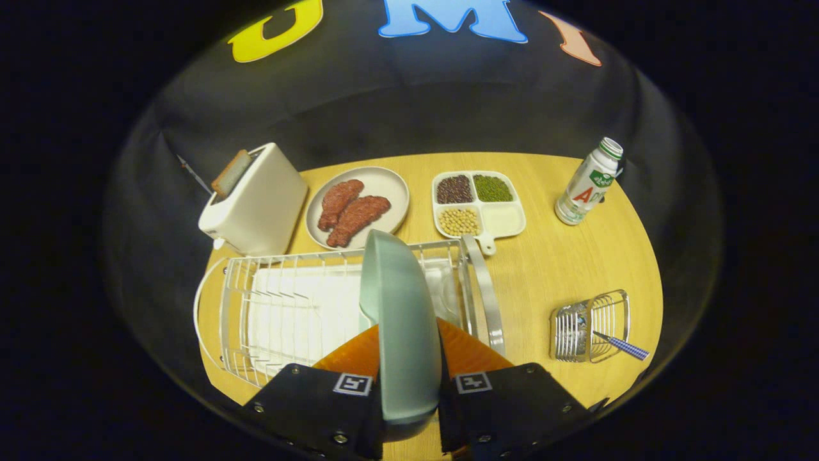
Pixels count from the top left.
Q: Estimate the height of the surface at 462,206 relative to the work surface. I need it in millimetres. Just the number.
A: 17
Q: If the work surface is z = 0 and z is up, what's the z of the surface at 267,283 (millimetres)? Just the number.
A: 15
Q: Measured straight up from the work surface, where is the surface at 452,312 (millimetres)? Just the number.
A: 17
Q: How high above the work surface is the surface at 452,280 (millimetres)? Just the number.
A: 20
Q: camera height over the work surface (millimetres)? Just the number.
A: 295
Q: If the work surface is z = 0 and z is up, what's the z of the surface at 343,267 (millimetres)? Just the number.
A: 16
